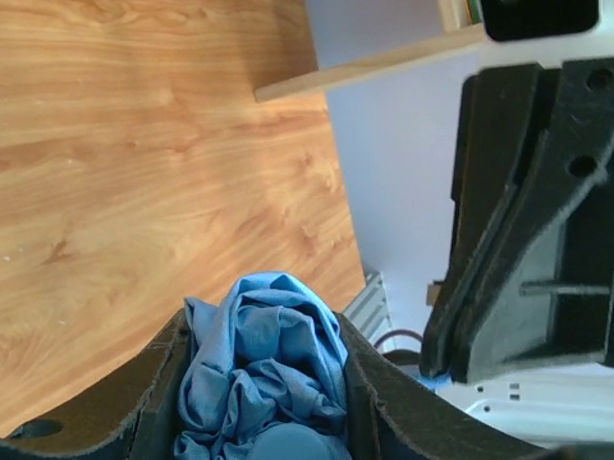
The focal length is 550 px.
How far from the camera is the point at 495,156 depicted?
190 millimetres

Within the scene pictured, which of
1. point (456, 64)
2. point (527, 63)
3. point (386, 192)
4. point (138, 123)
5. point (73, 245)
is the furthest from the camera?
point (386, 192)

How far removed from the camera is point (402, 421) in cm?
7.8

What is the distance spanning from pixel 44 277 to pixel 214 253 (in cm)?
18.1

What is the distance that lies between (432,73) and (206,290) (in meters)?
0.462

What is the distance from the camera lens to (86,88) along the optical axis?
38.0 centimetres

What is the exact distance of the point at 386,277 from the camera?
871 mm

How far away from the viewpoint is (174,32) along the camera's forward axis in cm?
48.1

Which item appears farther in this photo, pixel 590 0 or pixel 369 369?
pixel 590 0

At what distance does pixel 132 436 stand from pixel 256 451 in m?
0.025

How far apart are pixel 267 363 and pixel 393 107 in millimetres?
733

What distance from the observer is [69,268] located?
34.6 centimetres

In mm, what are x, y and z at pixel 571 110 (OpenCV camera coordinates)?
(85, -39, 187)

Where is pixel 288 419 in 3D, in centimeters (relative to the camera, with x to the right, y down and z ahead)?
(-0.3, 3.2, 9.1)

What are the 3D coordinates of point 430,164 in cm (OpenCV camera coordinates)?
(17.1, -9.1, 79.5)

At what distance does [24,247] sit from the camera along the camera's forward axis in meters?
0.318

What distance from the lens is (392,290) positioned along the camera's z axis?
2.869 feet

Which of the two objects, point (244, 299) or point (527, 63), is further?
point (527, 63)

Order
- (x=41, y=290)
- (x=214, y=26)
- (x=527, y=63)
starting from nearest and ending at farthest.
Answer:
(x=527, y=63), (x=41, y=290), (x=214, y=26)

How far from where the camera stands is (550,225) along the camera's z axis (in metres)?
0.166

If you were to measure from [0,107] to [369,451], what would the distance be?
0.319 metres

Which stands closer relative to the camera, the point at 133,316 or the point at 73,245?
the point at 73,245

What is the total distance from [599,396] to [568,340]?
35.5cm
